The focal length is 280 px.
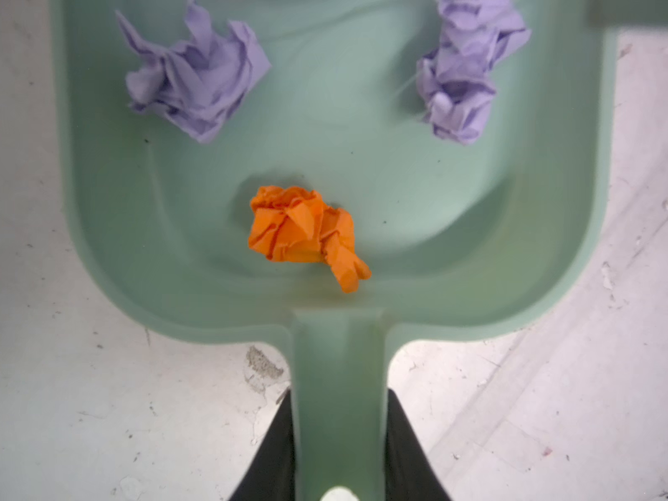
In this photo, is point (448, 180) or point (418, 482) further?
point (448, 180)

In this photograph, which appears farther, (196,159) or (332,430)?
(196,159)

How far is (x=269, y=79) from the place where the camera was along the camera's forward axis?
0.093m

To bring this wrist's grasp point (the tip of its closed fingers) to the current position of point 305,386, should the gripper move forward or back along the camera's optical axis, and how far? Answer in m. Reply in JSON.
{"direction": "back", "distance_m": 0.021}

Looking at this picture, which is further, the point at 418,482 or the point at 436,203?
the point at 436,203

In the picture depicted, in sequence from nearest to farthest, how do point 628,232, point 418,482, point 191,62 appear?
point 418,482
point 191,62
point 628,232

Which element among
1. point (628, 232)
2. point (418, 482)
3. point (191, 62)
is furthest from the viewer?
point (628, 232)

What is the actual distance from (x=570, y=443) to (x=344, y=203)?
0.515 feet

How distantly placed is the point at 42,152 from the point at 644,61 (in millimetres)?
206

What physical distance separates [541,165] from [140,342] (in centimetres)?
16.5

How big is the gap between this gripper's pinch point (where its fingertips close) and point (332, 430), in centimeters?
2.3

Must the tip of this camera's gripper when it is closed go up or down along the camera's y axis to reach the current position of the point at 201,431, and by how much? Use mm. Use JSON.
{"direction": "down", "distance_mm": 32}

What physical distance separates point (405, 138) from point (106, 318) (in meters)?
0.138

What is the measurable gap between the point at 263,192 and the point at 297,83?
3.6 centimetres

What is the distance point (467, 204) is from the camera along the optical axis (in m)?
0.099

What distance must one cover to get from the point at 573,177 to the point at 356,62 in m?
0.073

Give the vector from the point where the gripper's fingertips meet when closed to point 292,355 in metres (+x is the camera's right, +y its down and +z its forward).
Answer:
(-0.012, -0.025, -0.022)

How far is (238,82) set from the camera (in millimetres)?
86

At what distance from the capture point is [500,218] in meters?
0.097

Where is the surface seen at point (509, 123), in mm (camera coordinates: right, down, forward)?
(59, -40, 92)

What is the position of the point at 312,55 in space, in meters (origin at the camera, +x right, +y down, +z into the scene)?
(-0.007, -0.060, 0.092)

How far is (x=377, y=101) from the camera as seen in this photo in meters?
0.094

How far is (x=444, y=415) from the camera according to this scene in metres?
0.132

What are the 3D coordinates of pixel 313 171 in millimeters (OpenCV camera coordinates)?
(-7, -26, 100)

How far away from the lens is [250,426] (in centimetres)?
13.7

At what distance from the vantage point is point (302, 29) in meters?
0.090

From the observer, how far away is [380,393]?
0.074 meters
